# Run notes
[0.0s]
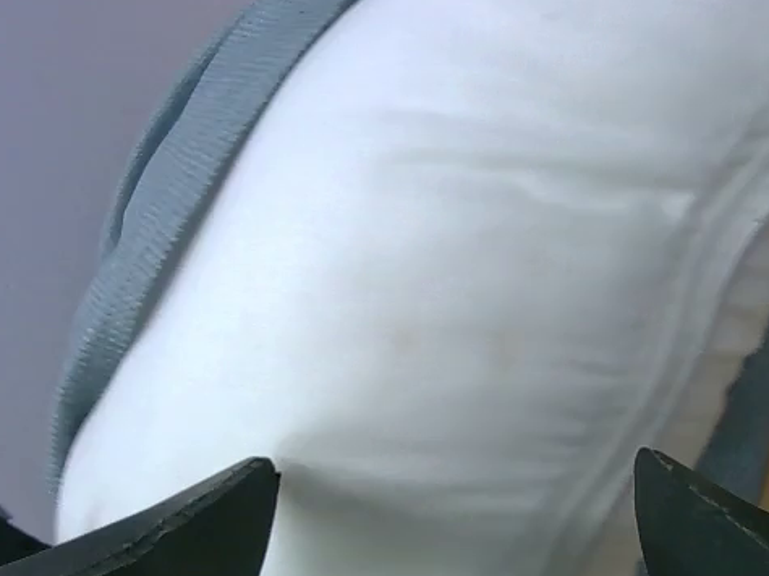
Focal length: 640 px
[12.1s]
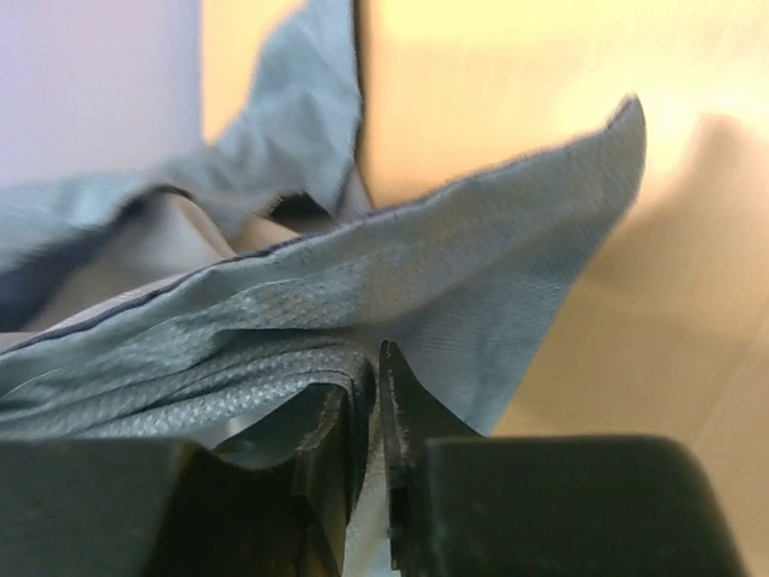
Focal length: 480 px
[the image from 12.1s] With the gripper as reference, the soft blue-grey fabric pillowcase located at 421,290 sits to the right.
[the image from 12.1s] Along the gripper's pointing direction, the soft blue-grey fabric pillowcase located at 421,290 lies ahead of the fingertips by two centimetres.
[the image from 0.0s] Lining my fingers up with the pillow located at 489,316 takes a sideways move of one centimetre to the right.
